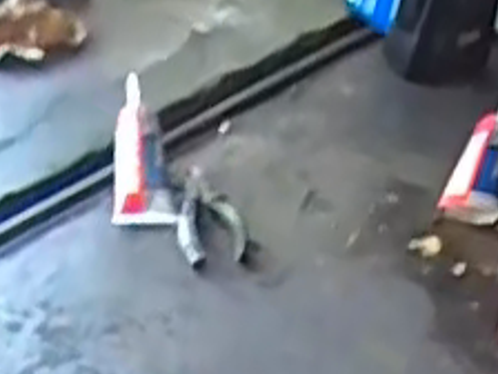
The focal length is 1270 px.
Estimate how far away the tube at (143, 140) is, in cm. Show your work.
Endpoints: (136, 73), (133, 225)
Real size ~ 15.1 cm
Size in pixels = sqrt((136 - 133)**2 + (225 - 73)**2) = 152 px
Depth = focal length * real size / size in pixels = 1270 * 15.1 / 152 = 126.2 cm
